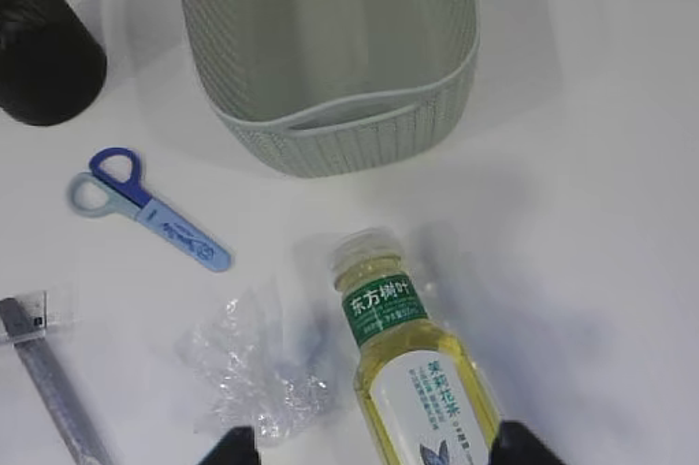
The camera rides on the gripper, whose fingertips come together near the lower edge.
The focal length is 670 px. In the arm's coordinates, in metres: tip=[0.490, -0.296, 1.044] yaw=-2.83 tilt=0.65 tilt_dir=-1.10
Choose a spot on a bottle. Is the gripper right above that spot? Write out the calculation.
Bottle: pixel (421, 426)
Where the gripper would land: (412, 448)
Offset right in the picture ≈ 0.004 m
Offset up in the picture ≈ 0.010 m
Picture right, in the arm's axes = (cos(yaw), sin(yaw)) = (cos(-2.83), sin(-2.83)) = (-0.952, -0.307)
Picture up, in the arm's axes = (-sin(yaw), cos(yaw)) = (0.307, -0.952)
Move = offset right × picture right + offset up × picture up = 0.004 × (-0.952, -0.307) + 0.010 × (0.307, -0.952) = (-0.001, -0.011) m
Goal = tip + move = (0.490, -0.296) + (-0.001, -0.011) = (0.489, -0.307) m
Distance to move = √((-0.001)² + (-0.011)²) = 0.011 m
Lined up (within 0.02 m)? 0.011 < 0.02, so yes
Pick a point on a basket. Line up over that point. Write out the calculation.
Basket: pixel (334, 82)
Where the gripper would land: (412, 448)
Offset right in the picture ≈ -0.049 m
Offset up in the picture ≈ 0.235 m
Picture right, in the arm's axes = (cos(yaw), sin(yaw)) = (cos(-2.83), sin(-2.83)) = (-0.952, -0.307)
Picture up, in the arm's axes = (-sin(yaw), cos(yaw)) = (0.307, -0.952)
Move = offset right × picture right + offset up × picture up = -0.049 × (-0.952, -0.307) + 0.235 × (0.307, -0.952) = (0.119, -0.209) m
Goal = tip + move = (0.490, -0.296) + (0.119, -0.209) = (0.609, -0.505) m
Distance to move = √(0.119² + (-0.209)²) = 0.241 m
Lined up already (within 0.02 m)? 0.241 ≥ 0.02, so no
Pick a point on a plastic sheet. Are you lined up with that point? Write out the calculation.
Plastic sheet: pixel (244, 371)
Where the gripper would land: (412, 448)
Offset right in the picture ≈ -0.102 m
Offset up in the picture ≈ 0.046 m
Picture right, in the arm's axes = (cos(yaw), sin(yaw)) = (cos(-2.83), sin(-2.83)) = (-0.952, -0.307)
Picture up, in the arm's axes = (-sin(yaw), cos(yaw)) = (0.307, -0.952)
Move = offset right × picture right + offset up × picture up = -0.102 × (-0.952, -0.307) + 0.046 × (0.307, -0.952) = (0.111, -0.012) m
Goal = tip + move = (0.490, -0.296) + (0.111, -0.012) = (0.601, -0.308) m
Distance to move = √(0.111² + (-0.012)²) = 0.112 m
Lined up (within 0.02 m)? 0.112 ≥ 0.02, so no
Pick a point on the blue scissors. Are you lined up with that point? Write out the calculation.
Blue scissors: pixel (148, 211)
Where the gripper would land: (412, 448)
Offset right in the picture ≈ -0.166 m
Offset up in the picture ≈ 0.149 m
Picture right, in the arm's axes = (cos(yaw), sin(yaw)) = (cos(-2.83), sin(-2.83)) = (-0.952, -0.307)
Picture up, in the arm's axes = (-sin(yaw), cos(yaw)) = (0.307, -0.952)
Move = offset right × picture right + offset up × picture up = -0.166 × (-0.952, -0.307) + 0.149 × (0.307, -0.952) = (0.204, -0.091) m
Goal = tip + move = (0.490, -0.296) + (0.204, -0.091) = (0.694, -0.387) m
Distance to move = √(0.204² + (-0.091)²) = 0.223 m
Lined up (within 0.02 m)? 0.223 ≥ 0.02, so no
